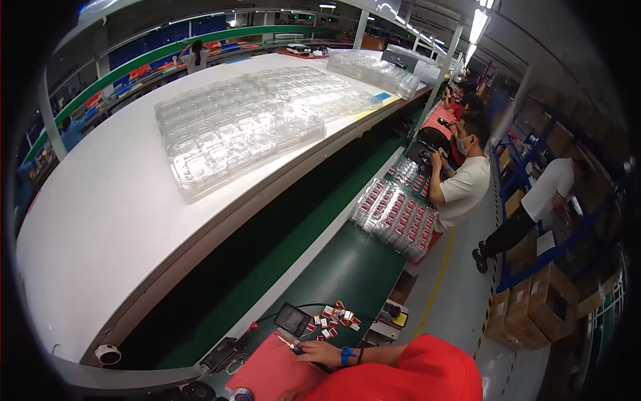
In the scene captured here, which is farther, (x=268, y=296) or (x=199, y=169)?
(x=268, y=296)

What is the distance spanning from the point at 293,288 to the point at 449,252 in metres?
1.91

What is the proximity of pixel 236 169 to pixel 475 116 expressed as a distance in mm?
1194

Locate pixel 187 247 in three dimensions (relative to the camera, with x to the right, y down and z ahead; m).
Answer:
(-0.167, 0.047, 0.204)

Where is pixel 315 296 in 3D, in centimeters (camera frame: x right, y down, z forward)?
(-3.6, 28.0, 61.7)

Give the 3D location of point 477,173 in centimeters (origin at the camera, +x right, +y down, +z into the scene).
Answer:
(81.6, -18.9, 87.6)

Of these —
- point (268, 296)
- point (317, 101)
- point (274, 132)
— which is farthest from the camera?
point (268, 296)

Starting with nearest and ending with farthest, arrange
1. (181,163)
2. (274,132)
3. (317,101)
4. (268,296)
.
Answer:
(181,163) < (274,132) < (317,101) < (268,296)

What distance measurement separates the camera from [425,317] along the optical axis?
4.398ft

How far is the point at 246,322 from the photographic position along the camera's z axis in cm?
52.2

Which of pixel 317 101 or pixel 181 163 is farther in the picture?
pixel 317 101

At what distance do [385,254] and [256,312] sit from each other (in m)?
0.52

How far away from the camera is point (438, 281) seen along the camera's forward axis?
5.294 ft

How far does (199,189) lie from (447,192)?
105.0 cm

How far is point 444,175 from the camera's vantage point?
51.27 inches

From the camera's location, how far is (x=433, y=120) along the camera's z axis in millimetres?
1793

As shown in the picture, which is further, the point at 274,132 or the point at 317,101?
the point at 317,101

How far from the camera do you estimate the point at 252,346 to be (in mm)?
478

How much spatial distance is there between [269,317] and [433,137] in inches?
67.91

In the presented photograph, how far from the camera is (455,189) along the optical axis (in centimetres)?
91.3

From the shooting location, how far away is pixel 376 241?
81.7 centimetres

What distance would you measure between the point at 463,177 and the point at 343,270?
0.81 meters

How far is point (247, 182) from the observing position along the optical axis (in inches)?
10.13
